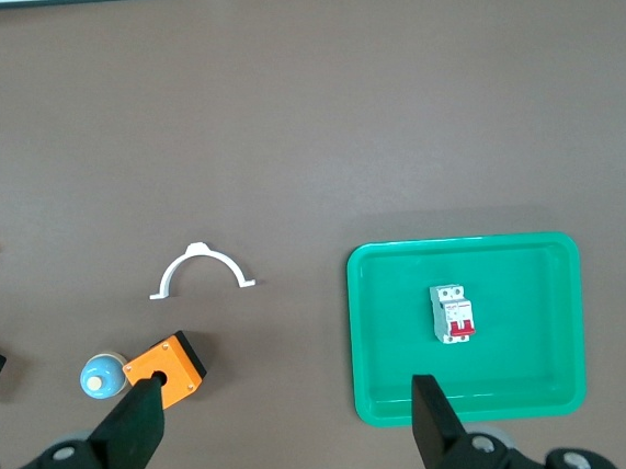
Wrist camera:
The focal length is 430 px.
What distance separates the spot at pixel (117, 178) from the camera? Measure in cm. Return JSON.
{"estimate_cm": 62.1}
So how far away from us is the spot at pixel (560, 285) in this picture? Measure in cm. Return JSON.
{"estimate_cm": 61.4}
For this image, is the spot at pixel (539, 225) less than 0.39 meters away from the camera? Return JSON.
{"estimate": false}
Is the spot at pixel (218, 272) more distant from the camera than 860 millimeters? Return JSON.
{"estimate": false}
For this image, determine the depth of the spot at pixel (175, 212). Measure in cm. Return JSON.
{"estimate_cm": 62.2}
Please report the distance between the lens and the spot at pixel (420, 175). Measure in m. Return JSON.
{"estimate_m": 0.622}
